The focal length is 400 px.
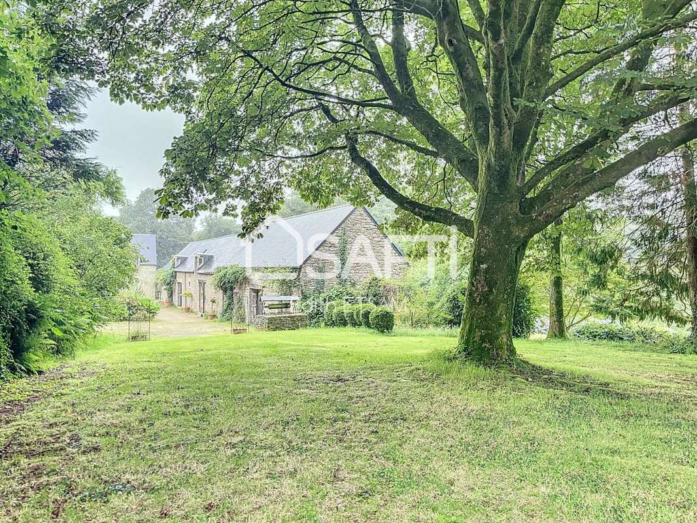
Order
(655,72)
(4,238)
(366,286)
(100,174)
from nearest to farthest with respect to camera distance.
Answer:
(4,238), (655,72), (100,174), (366,286)

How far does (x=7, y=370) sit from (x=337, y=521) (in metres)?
6.03

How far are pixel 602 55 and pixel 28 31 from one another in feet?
25.5

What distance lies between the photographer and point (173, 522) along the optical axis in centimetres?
229

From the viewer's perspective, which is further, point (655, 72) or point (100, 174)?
point (100, 174)

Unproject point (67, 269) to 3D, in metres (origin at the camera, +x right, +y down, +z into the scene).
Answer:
(-5.80, 0.17, 8.27)

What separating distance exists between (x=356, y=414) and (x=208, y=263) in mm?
29670

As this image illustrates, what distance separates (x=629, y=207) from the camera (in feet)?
31.0

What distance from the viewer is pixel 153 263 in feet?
144

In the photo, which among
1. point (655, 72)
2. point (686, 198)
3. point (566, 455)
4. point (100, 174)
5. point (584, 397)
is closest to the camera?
point (566, 455)

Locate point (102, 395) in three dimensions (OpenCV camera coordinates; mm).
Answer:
(-3072, 1669, 5004)

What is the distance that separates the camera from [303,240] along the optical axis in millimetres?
23297

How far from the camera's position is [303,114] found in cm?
913

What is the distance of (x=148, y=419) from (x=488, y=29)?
246 inches

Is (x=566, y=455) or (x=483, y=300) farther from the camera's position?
(x=483, y=300)

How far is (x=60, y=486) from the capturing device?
8.82 ft

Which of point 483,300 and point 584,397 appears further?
point 483,300

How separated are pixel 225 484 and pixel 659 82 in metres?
6.20

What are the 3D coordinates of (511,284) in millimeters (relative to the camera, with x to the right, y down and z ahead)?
(2643, 376, 6496)

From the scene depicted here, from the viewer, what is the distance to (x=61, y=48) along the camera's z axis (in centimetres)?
547

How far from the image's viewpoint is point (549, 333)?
14266 millimetres

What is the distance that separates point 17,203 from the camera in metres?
12.0

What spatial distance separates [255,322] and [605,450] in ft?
58.6
